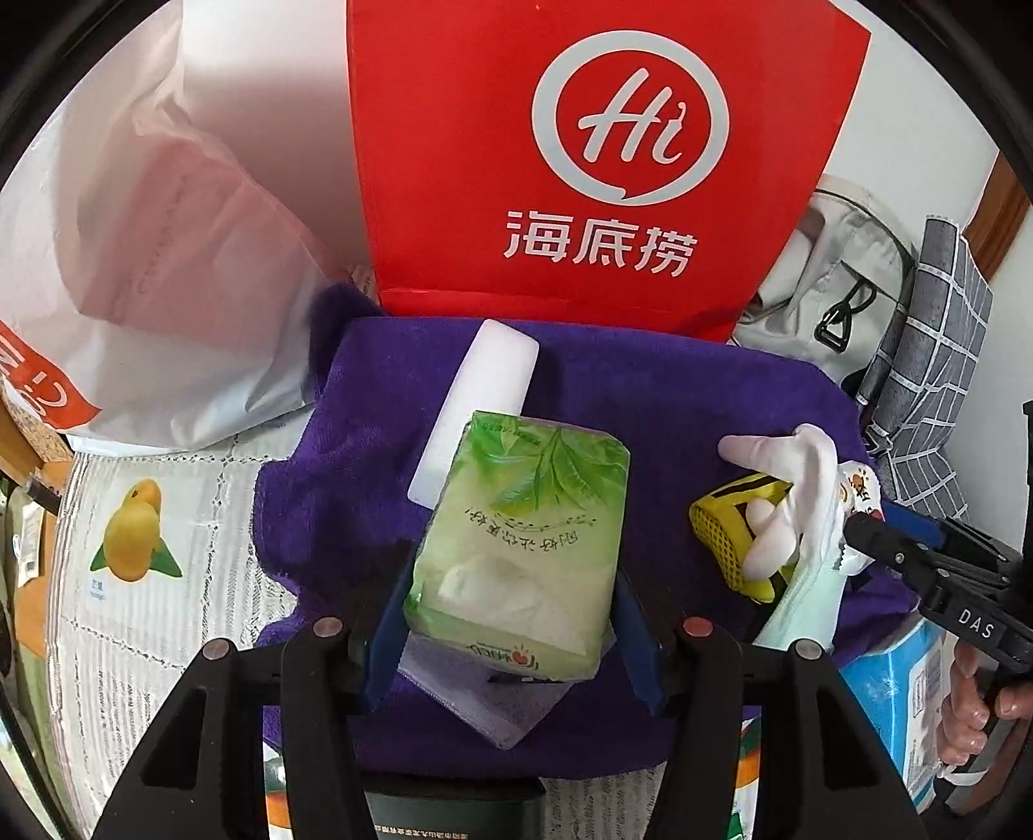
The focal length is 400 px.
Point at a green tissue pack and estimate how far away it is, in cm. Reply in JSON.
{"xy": [514, 570], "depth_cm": 9.8}
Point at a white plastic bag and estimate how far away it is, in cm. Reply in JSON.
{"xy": [184, 360], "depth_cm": 12.2}
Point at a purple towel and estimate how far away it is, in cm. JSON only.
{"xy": [669, 395], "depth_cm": 22.9}
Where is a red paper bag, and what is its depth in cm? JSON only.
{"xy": [586, 161], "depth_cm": 13.0}
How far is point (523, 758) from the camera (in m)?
0.110
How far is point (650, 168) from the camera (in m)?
0.131
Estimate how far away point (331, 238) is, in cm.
24.5
